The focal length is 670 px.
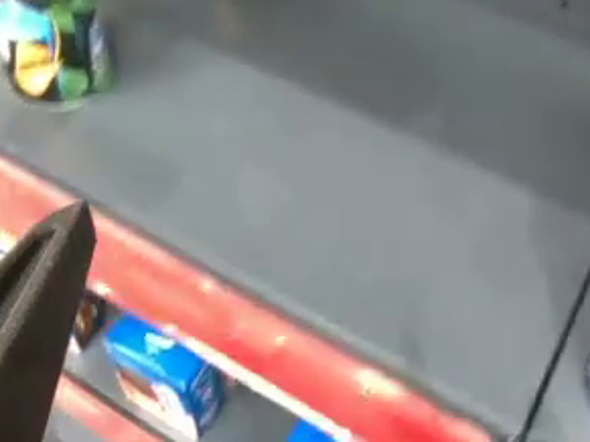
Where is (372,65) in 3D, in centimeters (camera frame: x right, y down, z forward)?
(5.1, -10.2, 44.1)

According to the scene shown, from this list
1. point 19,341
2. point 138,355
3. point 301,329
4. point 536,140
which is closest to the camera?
point 19,341

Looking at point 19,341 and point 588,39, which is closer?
point 19,341

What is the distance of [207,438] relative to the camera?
70.9 cm

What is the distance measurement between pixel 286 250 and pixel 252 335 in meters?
0.048

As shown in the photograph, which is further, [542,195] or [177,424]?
[177,424]

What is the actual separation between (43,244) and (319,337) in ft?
0.737

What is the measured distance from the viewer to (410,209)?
1.204ft

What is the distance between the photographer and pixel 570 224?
1.189ft

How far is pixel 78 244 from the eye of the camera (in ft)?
0.377

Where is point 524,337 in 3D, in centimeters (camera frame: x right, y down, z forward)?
(11.2, 5.7, 31.9)

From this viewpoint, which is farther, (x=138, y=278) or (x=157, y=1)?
(x=157, y=1)

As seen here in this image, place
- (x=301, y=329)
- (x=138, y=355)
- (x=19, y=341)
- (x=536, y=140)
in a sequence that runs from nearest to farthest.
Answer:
1. (x=19, y=341)
2. (x=301, y=329)
3. (x=536, y=140)
4. (x=138, y=355)

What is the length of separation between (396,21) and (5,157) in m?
0.274

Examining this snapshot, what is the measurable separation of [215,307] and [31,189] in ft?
0.425

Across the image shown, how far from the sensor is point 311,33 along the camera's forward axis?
460mm

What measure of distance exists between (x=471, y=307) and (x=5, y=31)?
0.290 meters

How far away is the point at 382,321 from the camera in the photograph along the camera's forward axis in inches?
12.76

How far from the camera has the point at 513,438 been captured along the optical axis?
291 mm

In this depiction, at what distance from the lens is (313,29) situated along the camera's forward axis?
463 mm

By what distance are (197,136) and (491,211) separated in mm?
176

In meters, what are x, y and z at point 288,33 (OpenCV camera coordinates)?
(-0.004, -0.128, 0.459)

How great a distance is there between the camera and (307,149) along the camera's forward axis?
0.394m
